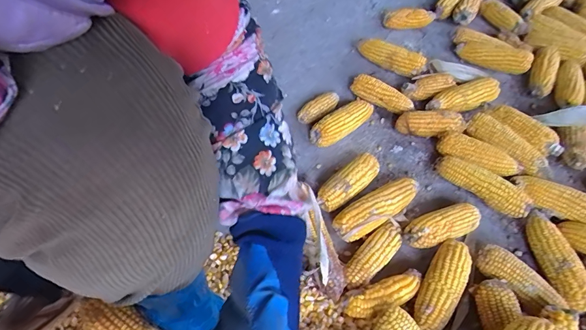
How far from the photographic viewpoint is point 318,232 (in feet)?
1.971

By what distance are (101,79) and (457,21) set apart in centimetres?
107.9

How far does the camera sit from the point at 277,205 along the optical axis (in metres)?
0.324

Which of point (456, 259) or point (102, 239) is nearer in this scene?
point (102, 239)

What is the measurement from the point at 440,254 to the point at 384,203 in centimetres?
12.0

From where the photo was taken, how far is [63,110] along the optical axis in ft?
0.511

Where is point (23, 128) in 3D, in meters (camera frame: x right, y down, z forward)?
(-0.111, -0.015, 0.152)

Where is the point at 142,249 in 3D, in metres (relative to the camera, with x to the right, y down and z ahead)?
(-0.092, 0.052, 0.227)

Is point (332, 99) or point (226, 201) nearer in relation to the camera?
point (226, 201)

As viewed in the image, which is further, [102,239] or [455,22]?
[455,22]

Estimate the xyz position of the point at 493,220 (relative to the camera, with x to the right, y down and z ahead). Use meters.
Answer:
(0.373, 0.104, 0.686)

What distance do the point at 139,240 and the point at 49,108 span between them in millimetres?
90

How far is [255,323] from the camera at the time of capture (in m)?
0.274

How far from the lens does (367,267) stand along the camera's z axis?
1.901 ft

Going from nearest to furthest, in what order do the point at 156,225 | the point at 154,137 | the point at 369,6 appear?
the point at 154,137 < the point at 156,225 < the point at 369,6

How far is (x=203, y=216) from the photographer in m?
0.256

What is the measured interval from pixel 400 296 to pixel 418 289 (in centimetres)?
3.9

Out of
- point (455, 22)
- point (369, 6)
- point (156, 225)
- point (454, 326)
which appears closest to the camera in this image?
point (156, 225)

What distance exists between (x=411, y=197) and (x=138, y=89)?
0.578 meters

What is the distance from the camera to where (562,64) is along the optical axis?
0.885m

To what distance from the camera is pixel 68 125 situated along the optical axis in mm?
157

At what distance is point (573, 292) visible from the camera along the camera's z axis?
21.93 inches

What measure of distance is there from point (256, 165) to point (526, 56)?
866 mm
